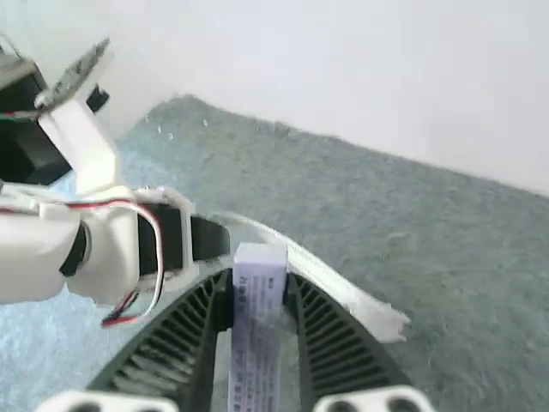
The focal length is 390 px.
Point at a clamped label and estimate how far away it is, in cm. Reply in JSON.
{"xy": [260, 268], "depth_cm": 12.3}
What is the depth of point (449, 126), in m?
0.503
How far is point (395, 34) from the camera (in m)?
0.464
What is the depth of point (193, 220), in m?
0.214
